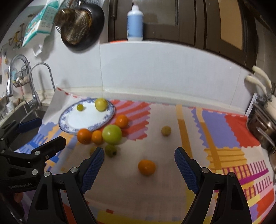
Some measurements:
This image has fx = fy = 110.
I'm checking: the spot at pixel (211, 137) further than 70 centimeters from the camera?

nope

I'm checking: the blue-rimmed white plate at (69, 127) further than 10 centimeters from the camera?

yep

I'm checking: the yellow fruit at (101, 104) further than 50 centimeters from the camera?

nope

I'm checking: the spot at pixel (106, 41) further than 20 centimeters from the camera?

yep

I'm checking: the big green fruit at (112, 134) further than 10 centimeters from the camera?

yep

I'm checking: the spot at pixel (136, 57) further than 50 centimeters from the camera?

nope

